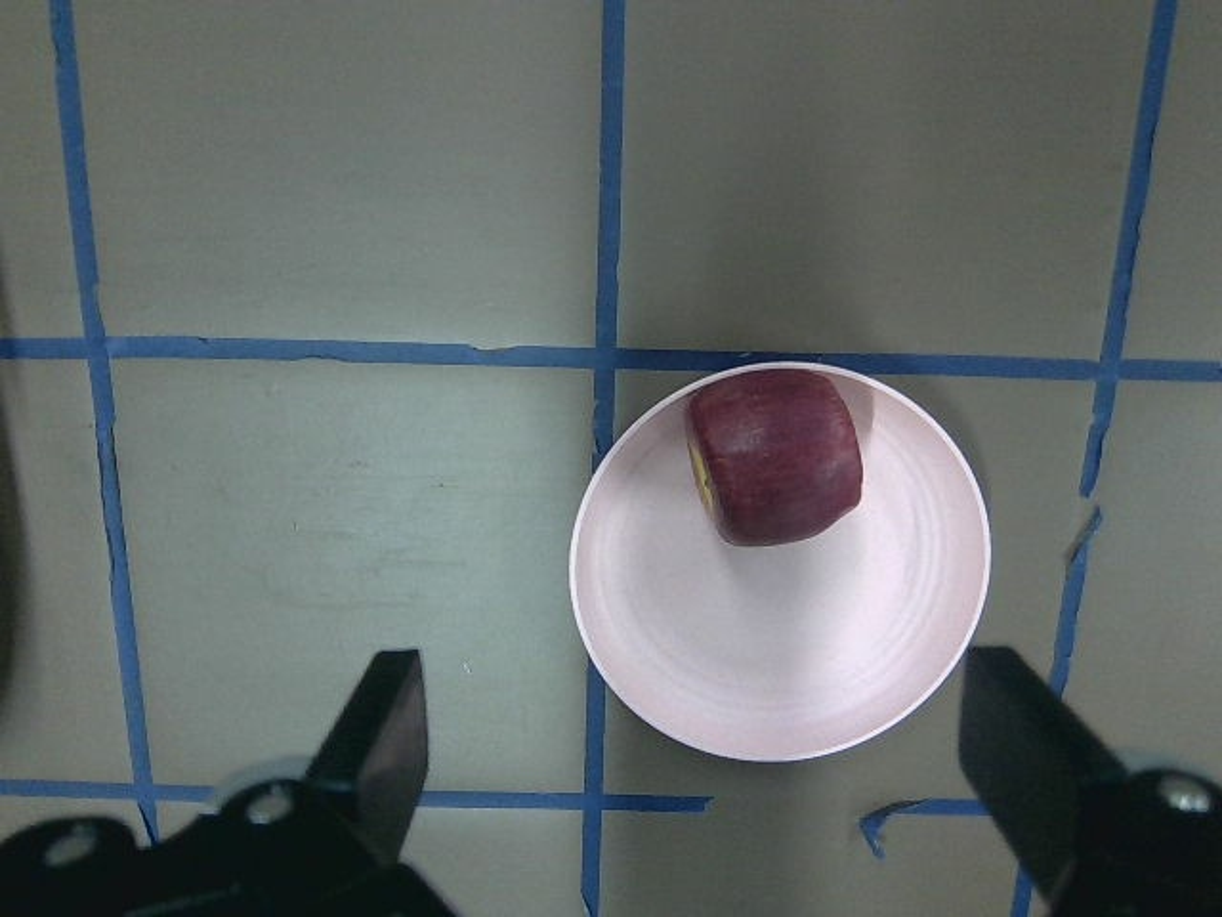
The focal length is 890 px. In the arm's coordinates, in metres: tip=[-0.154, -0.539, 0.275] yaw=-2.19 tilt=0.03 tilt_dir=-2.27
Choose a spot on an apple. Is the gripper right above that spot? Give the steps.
Apple: pixel (774, 449)
Where the gripper would land: (650, 428)
Gap right in the image: about 0.048 m
Gap up in the image: about -0.002 m
Image right, in the arm's axes = (cos(yaw), sin(yaw)) = (cos(-2.19), sin(-2.19)) = (-0.580, -0.814)
Image up, in the arm's axes = (-sin(yaw), cos(yaw)) = (0.814, -0.580)
Move = gap right * image right + gap up * image up = 0.048 * (-0.580, -0.814) + (-0.002) * (0.814, -0.580) = (-0.029, -0.038) m
Goal = tip + move = (-0.154, -0.539) + (-0.029, -0.038) = (-0.183, -0.577) m
Distance to move = sqrt((-0.029)^2 + (-0.038)^2) = 0.048 m
Lined up (within 0.02 m)? 0.048 >= 0.02, so no
